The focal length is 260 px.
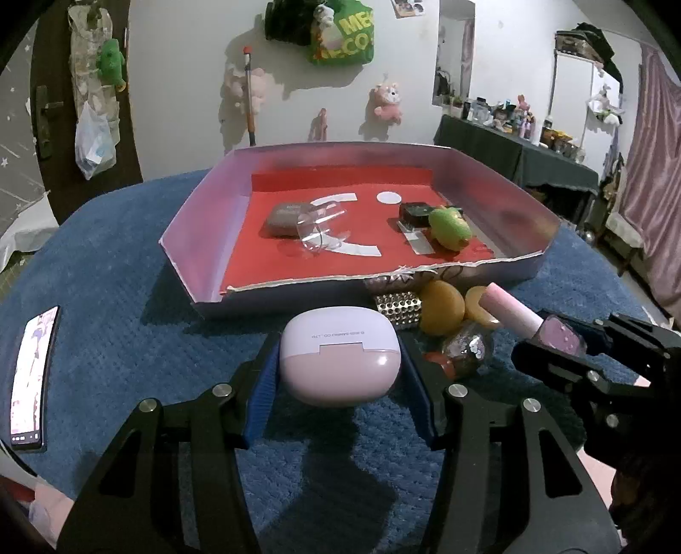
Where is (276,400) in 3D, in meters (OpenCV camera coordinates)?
(-0.035, 0.072, 0.134)

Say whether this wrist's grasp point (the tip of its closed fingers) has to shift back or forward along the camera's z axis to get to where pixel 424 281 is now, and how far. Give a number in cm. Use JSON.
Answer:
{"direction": "forward", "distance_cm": 3.7}

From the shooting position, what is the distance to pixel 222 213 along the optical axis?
0.25 metres

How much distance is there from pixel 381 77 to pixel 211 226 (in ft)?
4.81

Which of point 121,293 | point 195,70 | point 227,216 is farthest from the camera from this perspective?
point 195,70

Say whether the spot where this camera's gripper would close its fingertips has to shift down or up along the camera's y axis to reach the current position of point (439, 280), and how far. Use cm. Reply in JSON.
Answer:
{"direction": "up", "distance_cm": 2.9}

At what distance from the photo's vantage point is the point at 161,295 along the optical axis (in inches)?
7.46

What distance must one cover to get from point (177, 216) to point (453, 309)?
0.19 m

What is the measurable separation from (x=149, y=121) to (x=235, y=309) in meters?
1.50

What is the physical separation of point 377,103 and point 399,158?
1209mm

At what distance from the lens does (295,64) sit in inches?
40.36

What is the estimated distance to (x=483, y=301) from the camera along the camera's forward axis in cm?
14.0

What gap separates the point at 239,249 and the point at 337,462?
19.9 centimetres

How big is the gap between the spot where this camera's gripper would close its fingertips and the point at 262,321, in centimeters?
7.0

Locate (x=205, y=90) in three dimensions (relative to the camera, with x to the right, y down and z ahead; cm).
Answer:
(-67.9, -93.4, 98.2)

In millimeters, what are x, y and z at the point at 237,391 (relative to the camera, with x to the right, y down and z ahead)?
(-33, 40, 77)

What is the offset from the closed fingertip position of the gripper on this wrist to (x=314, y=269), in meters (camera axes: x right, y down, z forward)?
(-0.019, -0.038, 0.088)

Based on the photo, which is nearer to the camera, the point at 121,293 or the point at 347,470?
the point at 347,470

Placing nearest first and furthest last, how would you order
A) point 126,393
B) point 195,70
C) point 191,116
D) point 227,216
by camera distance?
point 126,393 → point 227,216 → point 195,70 → point 191,116

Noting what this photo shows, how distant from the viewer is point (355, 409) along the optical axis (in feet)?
0.43

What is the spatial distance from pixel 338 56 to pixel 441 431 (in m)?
1.39

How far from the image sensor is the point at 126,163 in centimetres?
93.3

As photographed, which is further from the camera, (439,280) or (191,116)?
(191,116)

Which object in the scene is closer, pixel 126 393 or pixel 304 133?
pixel 126 393

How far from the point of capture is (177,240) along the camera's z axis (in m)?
0.15

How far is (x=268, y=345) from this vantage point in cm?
10.5

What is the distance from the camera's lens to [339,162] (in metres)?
0.33
